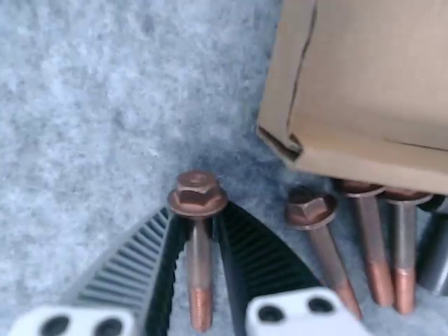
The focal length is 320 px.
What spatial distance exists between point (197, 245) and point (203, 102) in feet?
0.167

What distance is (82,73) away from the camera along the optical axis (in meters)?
0.105

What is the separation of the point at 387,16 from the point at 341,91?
29 mm

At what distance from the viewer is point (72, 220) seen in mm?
117

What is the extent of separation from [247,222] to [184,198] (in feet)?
0.076

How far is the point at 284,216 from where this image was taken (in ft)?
0.403

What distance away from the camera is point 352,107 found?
116mm

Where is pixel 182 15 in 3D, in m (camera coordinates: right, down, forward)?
(-0.013, -0.050, 0.103)

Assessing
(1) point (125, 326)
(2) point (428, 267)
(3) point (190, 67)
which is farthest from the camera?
(2) point (428, 267)

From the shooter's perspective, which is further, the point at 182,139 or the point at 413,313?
the point at 413,313

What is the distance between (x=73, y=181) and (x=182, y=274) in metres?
0.055

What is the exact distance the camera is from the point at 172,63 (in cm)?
10.7

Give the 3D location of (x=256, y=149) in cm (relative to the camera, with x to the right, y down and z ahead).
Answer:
(1.2, -0.7, 11.7)

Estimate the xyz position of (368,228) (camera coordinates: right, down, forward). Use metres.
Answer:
(0.056, 0.023, 0.122)

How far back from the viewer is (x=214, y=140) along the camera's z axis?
4.52 inches

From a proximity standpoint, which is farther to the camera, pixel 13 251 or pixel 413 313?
pixel 413 313

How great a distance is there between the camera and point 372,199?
0.383 feet

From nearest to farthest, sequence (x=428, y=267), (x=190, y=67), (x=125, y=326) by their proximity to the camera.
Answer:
(x=125, y=326) < (x=190, y=67) < (x=428, y=267)

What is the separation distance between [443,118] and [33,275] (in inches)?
6.63

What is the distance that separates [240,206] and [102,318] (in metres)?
0.066

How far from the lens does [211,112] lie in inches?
4.41

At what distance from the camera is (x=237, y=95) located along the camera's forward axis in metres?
0.111

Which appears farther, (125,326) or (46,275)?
(46,275)
